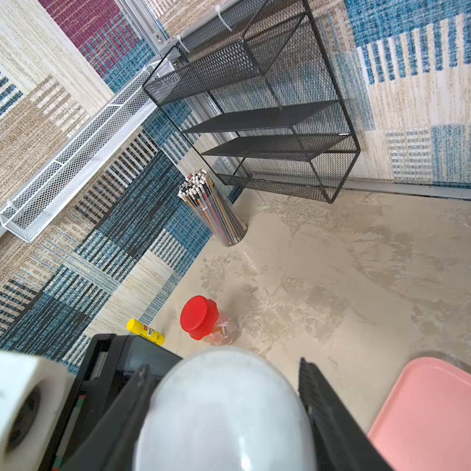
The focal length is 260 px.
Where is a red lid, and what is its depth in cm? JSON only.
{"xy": [198, 319], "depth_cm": 47.4}
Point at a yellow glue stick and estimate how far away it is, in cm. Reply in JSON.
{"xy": [135, 326], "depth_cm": 59.0}
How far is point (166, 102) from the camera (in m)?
0.543
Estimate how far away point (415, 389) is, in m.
0.334
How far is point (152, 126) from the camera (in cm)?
68.1
